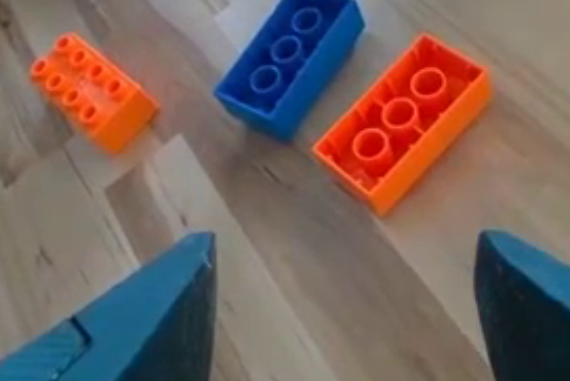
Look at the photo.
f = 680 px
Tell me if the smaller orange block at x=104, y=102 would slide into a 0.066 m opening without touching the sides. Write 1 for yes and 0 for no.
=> 1
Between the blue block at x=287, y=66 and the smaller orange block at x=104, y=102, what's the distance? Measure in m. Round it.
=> 0.09
